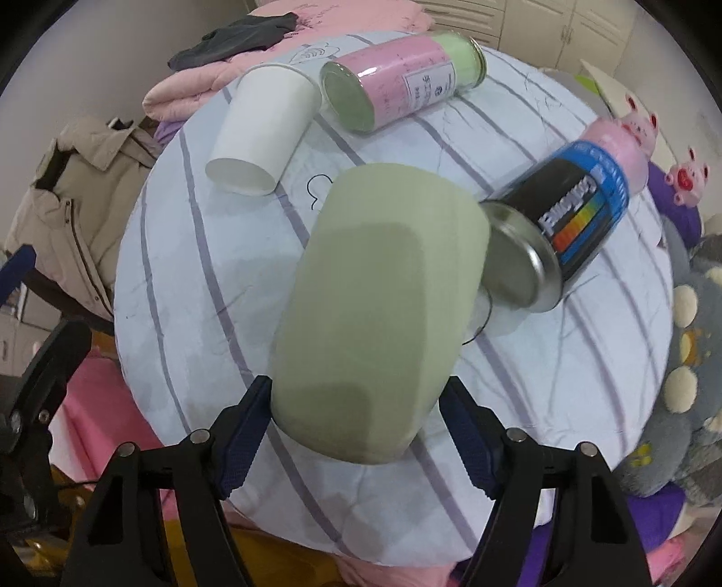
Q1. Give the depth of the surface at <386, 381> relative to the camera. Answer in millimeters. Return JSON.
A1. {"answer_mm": 85}

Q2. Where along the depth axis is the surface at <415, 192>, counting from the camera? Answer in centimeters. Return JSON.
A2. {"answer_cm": 8.5}

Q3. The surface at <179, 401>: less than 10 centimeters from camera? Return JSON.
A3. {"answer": false}

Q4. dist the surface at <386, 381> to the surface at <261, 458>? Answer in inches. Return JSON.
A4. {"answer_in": 4.1}

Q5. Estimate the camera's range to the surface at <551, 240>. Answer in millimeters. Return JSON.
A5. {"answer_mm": 90}

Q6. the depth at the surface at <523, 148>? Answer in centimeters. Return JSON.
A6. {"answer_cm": 16.8}

